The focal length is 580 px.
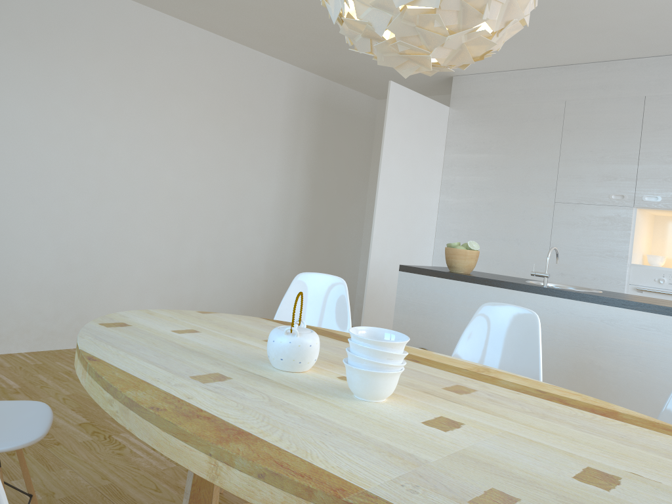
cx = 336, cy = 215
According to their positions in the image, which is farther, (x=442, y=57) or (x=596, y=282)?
(x=596, y=282)

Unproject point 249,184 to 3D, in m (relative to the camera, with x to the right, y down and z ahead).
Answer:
(-0.83, -0.29, 5.52)

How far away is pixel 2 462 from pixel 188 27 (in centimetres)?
362

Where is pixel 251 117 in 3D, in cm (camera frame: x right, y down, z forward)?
(-80, -93, 549)

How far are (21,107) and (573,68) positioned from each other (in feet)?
13.9

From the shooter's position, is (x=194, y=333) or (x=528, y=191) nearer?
(x=194, y=333)

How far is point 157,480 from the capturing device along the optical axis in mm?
2414

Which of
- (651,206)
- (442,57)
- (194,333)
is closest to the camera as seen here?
(442,57)

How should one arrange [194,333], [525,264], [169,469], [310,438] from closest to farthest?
[310,438], [194,333], [169,469], [525,264]

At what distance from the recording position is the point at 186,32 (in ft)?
16.1

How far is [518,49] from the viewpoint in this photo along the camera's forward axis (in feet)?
15.1

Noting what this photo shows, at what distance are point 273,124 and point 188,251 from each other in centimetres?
152

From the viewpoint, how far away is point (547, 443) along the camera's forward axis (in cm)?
123

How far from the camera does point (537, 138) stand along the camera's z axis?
495 centimetres

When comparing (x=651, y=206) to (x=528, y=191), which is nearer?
(x=651, y=206)

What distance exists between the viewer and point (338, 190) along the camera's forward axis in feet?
21.3

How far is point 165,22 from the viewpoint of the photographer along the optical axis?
474 centimetres

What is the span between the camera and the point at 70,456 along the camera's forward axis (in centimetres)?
255

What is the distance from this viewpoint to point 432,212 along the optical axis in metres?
5.45

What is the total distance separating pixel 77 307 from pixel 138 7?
237cm

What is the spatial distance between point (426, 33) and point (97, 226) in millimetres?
3661

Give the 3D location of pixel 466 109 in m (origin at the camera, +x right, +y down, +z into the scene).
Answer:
(1.22, -0.98, 5.43)

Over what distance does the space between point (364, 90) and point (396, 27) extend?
5149 mm
